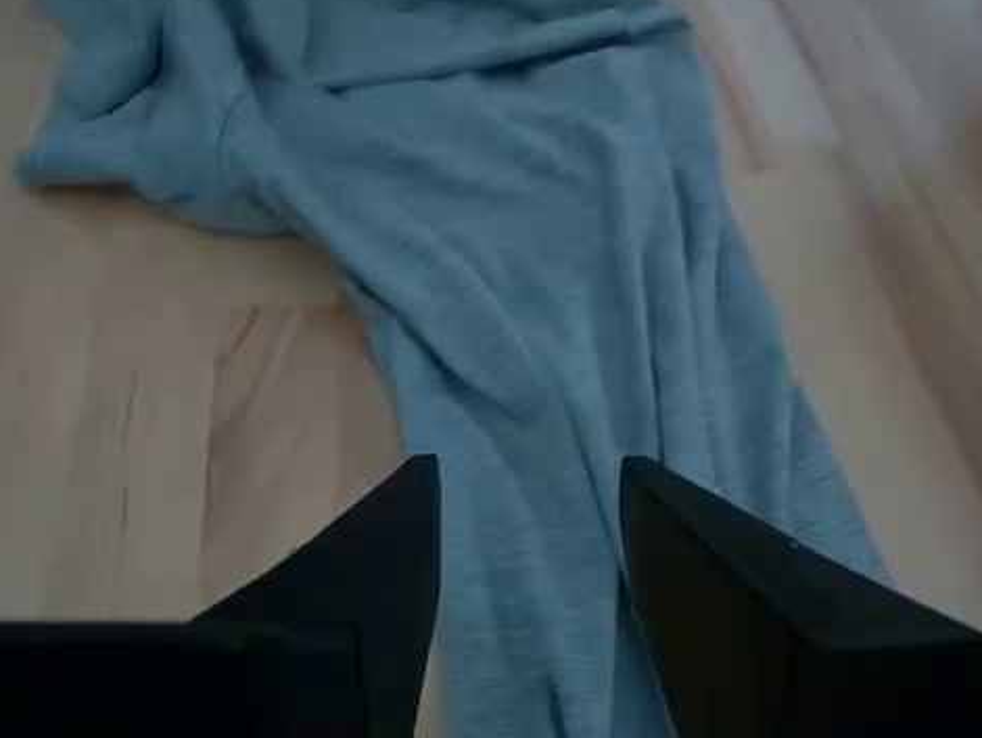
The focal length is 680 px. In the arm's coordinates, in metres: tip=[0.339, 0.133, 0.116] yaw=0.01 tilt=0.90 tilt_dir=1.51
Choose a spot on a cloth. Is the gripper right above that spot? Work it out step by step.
Cloth: at (456, 128)
Where the gripper would land: (468, 624)
Gap right in the image: about -0.006 m
Gap up in the image: about 0.229 m
Image right, in the arm's axes = (cos(yaw), sin(yaw)) = (cos(0.01), sin(0.01)) = (1.000, 0.010)
Image up, in the arm's axes = (-sin(yaw), cos(yaw)) = (-0.010, 1.000)
Move = gap right * image right + gap up * image up = -0.006 * (1.000, 0.010) + 0.229 * (-0.010, 1.000) = (-0.008, 0.229) m
New position = tip + move = (0.339, 0.133) + (-0.008, 0.229) = (0.331, 0.362) m
Distance to move = sqrt((-0.008)^2 + 0.229^2) = 0.229 m
Lined up (within 0.02 m)? 0.229 >= 0.02, so no
